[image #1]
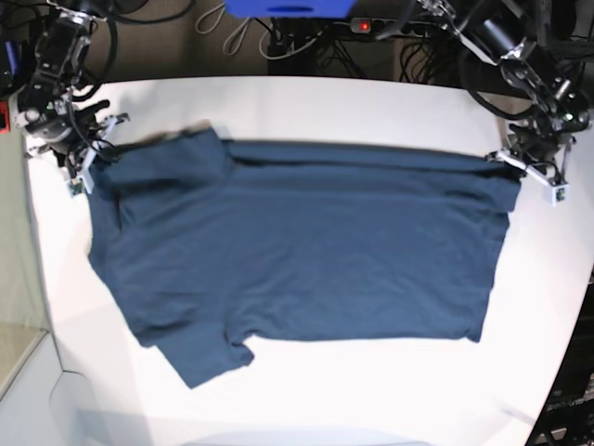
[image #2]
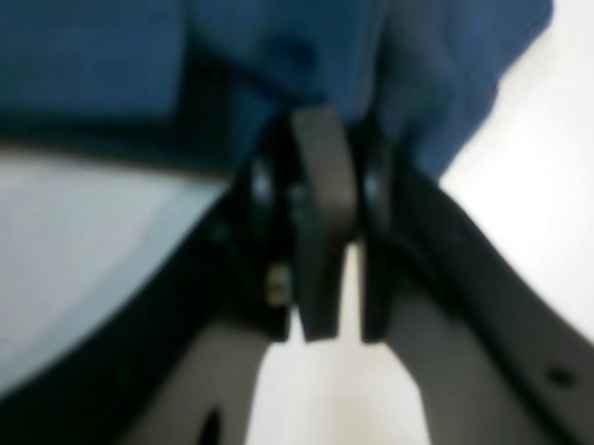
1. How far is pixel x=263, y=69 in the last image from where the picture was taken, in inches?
4.3 inches
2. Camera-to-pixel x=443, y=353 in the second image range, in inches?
2.9 inches
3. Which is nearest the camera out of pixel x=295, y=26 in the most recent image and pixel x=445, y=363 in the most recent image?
Pixel x=445, y=363 in the most recent image
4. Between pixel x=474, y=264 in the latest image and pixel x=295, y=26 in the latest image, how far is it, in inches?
2.4 inches
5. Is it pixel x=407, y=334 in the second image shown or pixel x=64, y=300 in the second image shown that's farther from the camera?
Pixel x=64, y=300 in the second image shown
